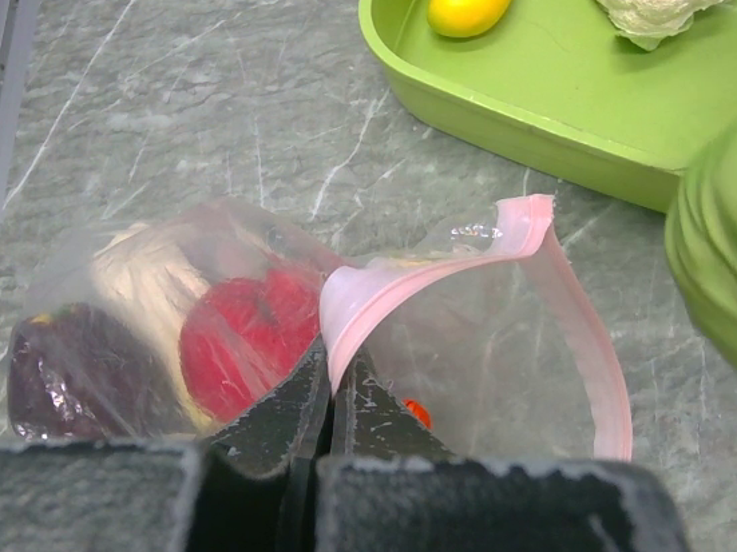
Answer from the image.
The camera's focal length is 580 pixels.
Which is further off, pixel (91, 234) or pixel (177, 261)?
pixel (91, 234)

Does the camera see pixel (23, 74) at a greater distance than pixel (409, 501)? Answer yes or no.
yes

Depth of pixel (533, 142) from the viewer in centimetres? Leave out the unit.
35.5

